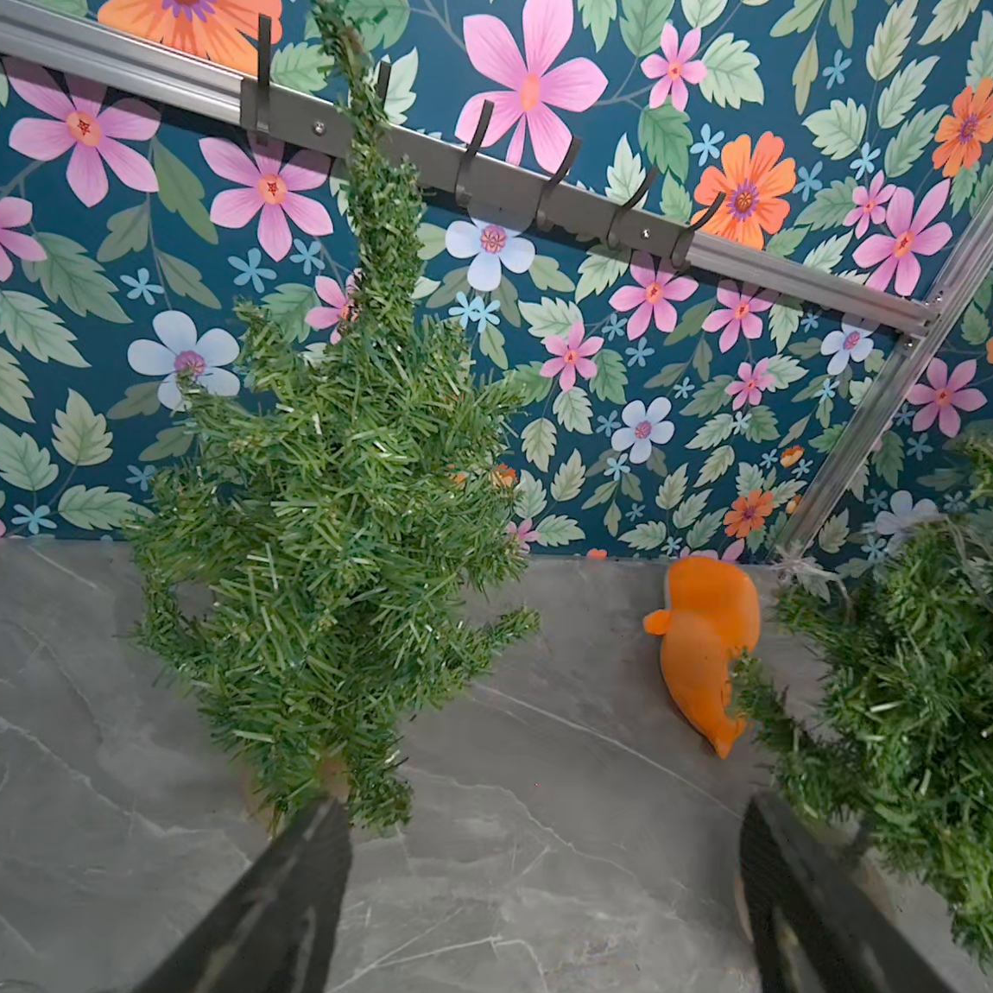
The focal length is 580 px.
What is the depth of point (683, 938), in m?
0.447
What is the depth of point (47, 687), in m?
0.440
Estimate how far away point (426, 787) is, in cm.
47.4
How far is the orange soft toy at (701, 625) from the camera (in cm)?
64.0
